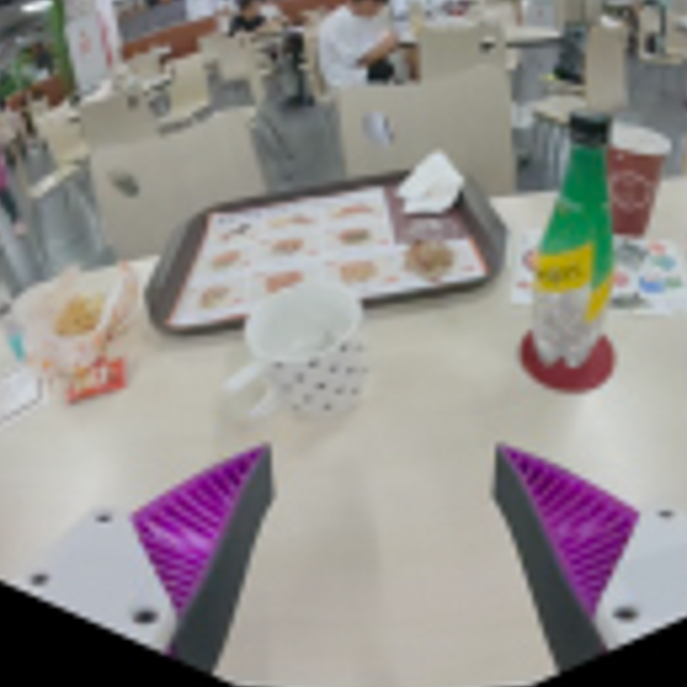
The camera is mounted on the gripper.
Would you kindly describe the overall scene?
A pale table in what looks like a busy dining area holds a dark tray with a printed paper liner, a spotted white mug, a green bottle with a yellow label, a reddish-brown cup and some crumpled food wrapping. Two gripper fingers with purple inner surfaces reach in from the bottom of the view. Light-coloured chairs and a person in a white top are visible in the background.
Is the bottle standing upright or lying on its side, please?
Standing upright
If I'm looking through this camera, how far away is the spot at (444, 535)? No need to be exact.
Roughly 11 in
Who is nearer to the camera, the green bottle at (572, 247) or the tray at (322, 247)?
The green bottle
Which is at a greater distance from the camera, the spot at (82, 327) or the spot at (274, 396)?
The spot at (82, 327)
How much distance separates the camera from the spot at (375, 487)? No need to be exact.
Roughly 13 in
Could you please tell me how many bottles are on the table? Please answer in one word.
One
